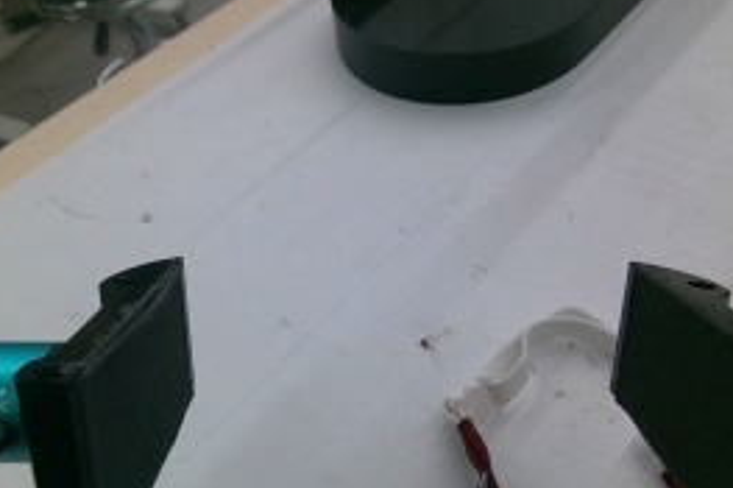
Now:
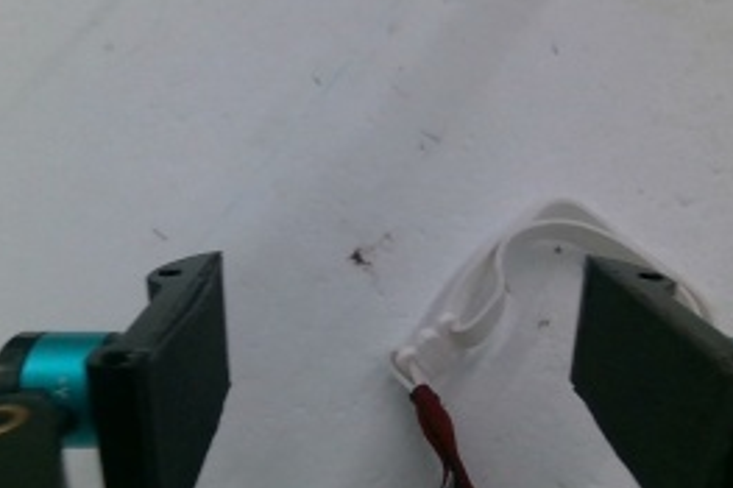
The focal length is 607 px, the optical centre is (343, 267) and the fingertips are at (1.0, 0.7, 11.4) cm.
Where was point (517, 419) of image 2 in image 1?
[538, 458]
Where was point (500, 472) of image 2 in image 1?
out of view
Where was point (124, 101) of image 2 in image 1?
[268, 239]
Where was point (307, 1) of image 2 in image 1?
[398, 182]
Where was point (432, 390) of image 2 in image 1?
[473, 422]
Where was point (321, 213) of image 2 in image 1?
[400, 313]
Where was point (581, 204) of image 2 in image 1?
[586, 311]
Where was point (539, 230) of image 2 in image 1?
[557, 324]
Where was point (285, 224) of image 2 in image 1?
[374, 320]
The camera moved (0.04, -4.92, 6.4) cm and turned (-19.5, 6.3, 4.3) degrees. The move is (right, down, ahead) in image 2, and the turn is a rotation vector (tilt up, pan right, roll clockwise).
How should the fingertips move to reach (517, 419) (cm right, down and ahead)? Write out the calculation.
Same point in image 1: (538, 458)
Lens distortion: small
Without the rotation = (538, 458) rotated by (19.5, -6.3, -4.3) degrees = (465, 232)
Parallax in y = 232 - 419 = -187 px
Pixels from centre = 232 - 267 = -35 px
Depth = (focal length · move down - pixels from centre · move ahead) / parallax = (607 · (-4.92) - (-35) · 6.4) / (-187) = (-2986.44 - (-224)) / (-187) = -2762.44 / (-187) = 14.8 cm
Right of the camera = (x - centre x) · depth / focal length = (517 - 343) · 14.8 / 607 = 4.2 cm
Down from the camera = (y - centre y) · depth / focal length = (419 - 267) · 14.8 / 607 = 3.7 cm
Offset = (right, down, depth) - fingertips = (4.2, 3.7, 14.8) - (1.0, 0.7, 11.4) = (3.2, 3.0, 3.4) cm
If I closed now, would that point be between the fingertips? no
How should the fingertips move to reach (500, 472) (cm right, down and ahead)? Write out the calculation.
Same point in image 1: out of view, so can't triangulate
Depth by eye ≈ 14.6 cm
Right of the camera = (x - centre x) · depth / focal length = (500 - 343) · 14.6 / 607 = 3.8 cm
Down from the camera = (y - centre y) · depth / focal length = (472 - 267) · 14.6 / 607 = 4.9 cm
Offset = (right, down, depth) - fingertips = (3.8, 4.9, 14.6) - (1.0, 0.7, 11.4) = (2.8, 4.2, 3.2) cm
If I closed now, would that point be between the fingertips? no
